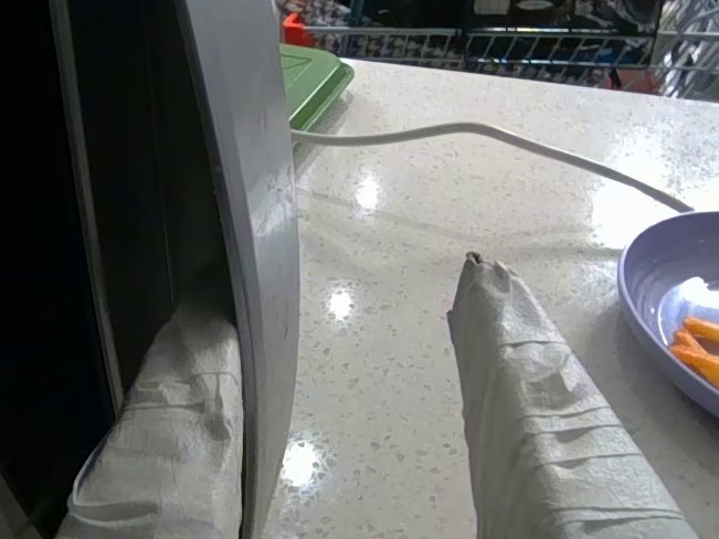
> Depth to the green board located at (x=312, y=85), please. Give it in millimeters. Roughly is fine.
569
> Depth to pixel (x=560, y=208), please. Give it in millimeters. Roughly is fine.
497
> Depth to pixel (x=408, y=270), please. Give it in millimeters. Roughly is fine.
424
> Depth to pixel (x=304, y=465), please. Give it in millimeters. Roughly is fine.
302
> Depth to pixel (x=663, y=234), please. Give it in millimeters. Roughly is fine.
437
